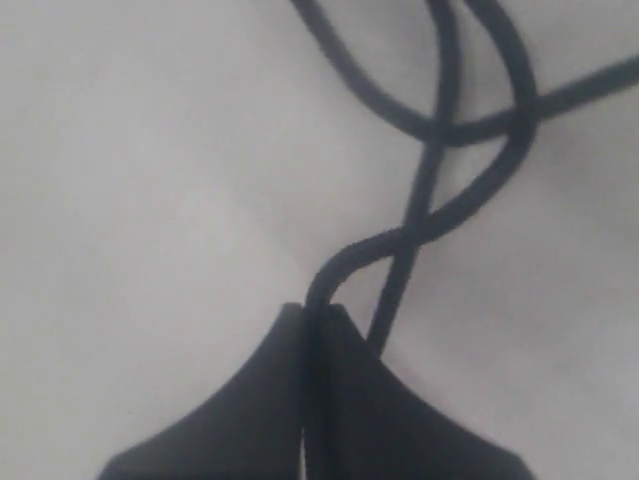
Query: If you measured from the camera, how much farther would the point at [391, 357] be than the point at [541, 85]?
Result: 1.4 inches.
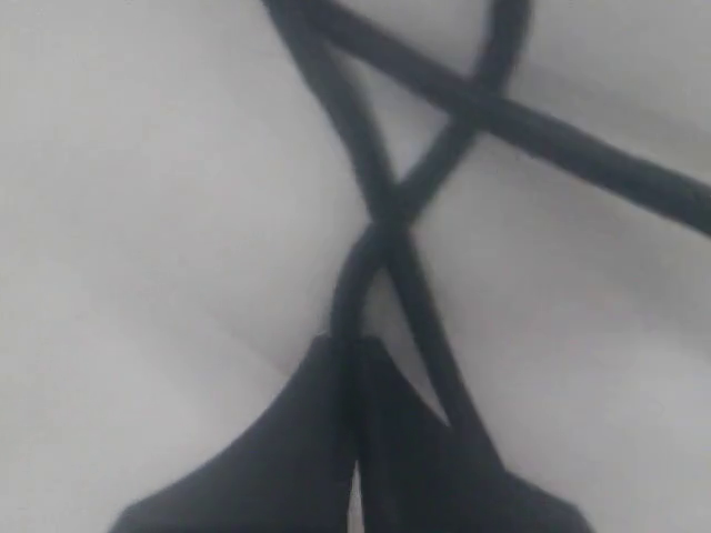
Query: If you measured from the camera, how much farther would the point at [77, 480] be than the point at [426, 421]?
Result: 2.6 inches.
